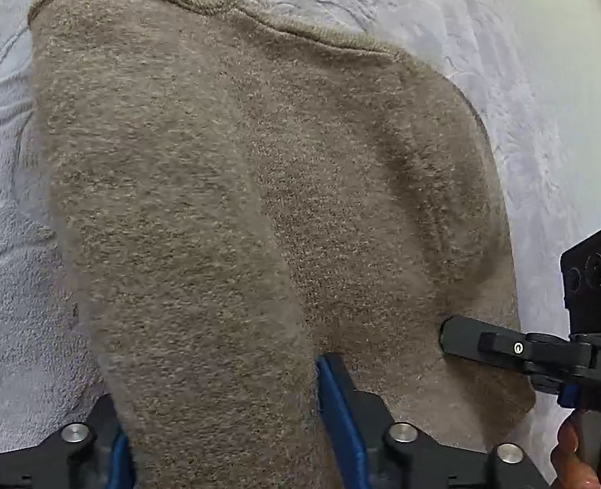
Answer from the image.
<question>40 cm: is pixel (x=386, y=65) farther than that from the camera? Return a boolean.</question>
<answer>False</answer>
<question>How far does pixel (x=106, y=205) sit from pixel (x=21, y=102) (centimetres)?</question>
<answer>7.7 cm</answer>
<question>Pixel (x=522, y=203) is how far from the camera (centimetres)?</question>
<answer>33.7 cm</answer>
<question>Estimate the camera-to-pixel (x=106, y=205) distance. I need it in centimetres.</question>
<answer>9.5 cm</answer>
